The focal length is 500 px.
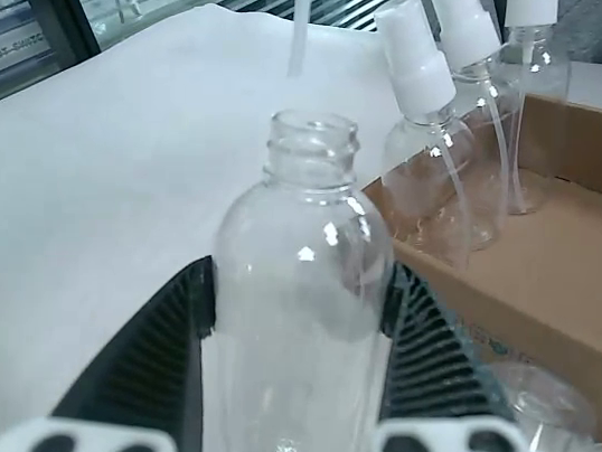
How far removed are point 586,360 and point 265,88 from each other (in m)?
0.400

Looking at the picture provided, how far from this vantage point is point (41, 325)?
0.302 m

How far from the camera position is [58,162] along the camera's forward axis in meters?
0.456

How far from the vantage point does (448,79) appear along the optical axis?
0.206 metres

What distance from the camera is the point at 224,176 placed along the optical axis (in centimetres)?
39.4

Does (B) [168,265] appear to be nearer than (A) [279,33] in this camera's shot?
Yes

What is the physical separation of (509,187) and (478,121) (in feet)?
0.205

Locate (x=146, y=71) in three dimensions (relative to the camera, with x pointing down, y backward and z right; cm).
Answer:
(-18.4, -60.0, -18.4)

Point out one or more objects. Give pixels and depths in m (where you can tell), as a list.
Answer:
- cardboard box (563, 253): 0.275 m
- clear bottle (294, 232)

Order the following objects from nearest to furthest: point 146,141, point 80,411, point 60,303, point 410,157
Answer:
1. point 80,411
2. point 410,157
3. point 60,303
4. point 146,141

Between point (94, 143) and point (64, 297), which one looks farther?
point (94, 143)

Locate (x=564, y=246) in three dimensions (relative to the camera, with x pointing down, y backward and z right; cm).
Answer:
(1.1, -27.9, 14.6)

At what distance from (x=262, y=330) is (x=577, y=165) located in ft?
0.804

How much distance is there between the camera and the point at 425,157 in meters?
0.227

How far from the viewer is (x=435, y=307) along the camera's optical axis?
110 mm

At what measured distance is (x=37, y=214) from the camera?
39.7 centimetres

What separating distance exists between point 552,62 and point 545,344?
0.483 ft

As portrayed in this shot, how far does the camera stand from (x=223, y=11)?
2.408 feet
